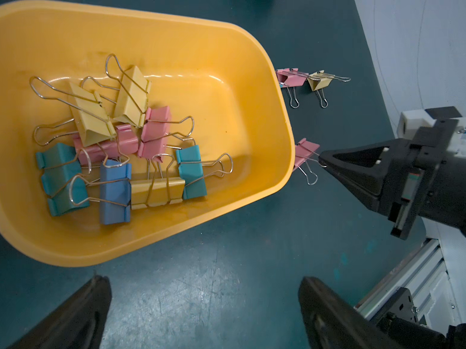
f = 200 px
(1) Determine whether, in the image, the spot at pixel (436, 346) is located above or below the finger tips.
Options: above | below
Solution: below
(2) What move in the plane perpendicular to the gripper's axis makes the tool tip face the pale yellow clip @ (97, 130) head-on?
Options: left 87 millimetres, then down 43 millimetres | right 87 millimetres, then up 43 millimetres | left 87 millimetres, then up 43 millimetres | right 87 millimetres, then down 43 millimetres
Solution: left 87 millimetres, then up 43 millimetres
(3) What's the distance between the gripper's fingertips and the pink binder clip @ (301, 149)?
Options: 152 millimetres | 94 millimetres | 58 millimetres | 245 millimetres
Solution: 245 millimetres
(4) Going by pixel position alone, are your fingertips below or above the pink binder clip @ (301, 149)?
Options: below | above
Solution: below
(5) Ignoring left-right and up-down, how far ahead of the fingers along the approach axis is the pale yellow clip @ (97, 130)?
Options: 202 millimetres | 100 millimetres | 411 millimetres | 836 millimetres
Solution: 100 millimetres
